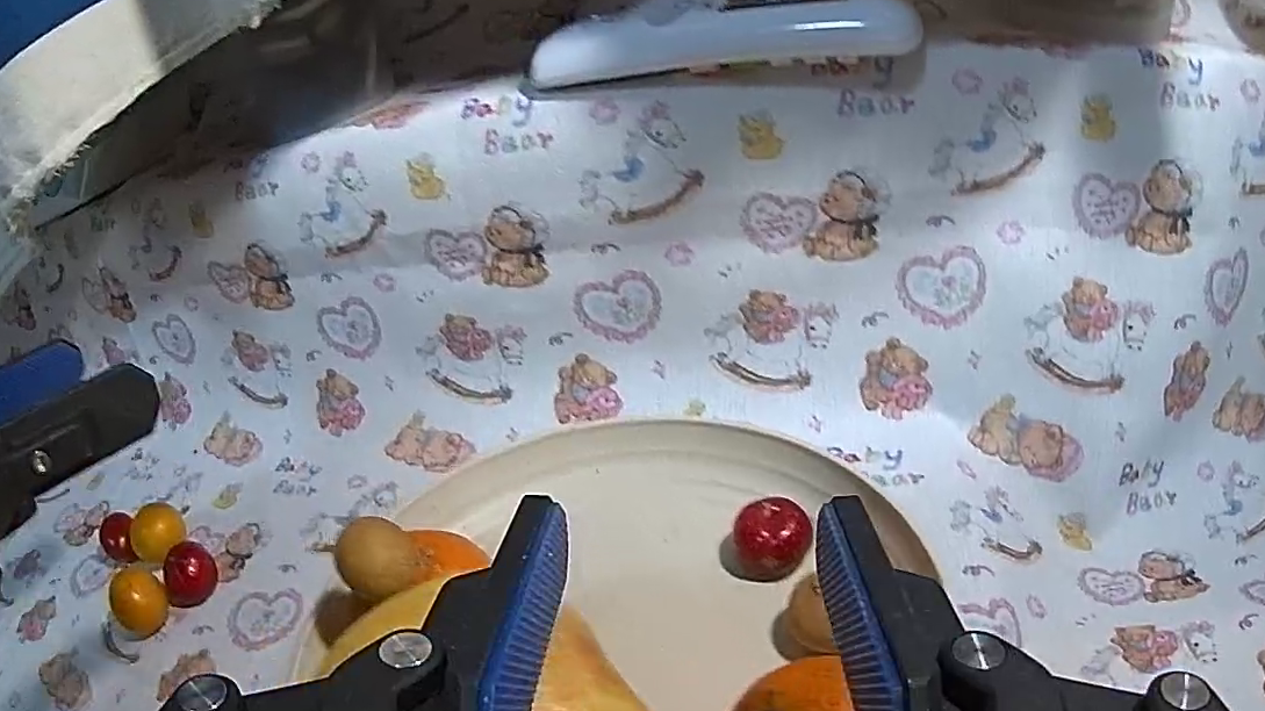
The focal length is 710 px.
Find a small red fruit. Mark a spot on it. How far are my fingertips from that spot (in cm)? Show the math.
Where the fingertips would meet: pixel (698, 525), depth ~ 12.9 cm
Small red fruit: pixel (773, 529), depth ~ 21.5 cm
Ahead = object depth - fingertip depth = 21.5 - 12.9 = 8.6 cm
Right of the fingertips ~ 2.4 cm
Down from the fingertips ~ 2.6 cm
Total distance = sqrt(ahead**2 + right**2 + down**2) = sqrt(8.6**2 + 2.4**2 + 2.6**2) = 9.3 cm
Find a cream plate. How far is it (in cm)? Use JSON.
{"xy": [649, 497], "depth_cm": 25.3}
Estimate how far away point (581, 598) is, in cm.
21.9
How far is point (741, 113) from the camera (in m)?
0.24
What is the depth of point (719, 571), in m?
0.22
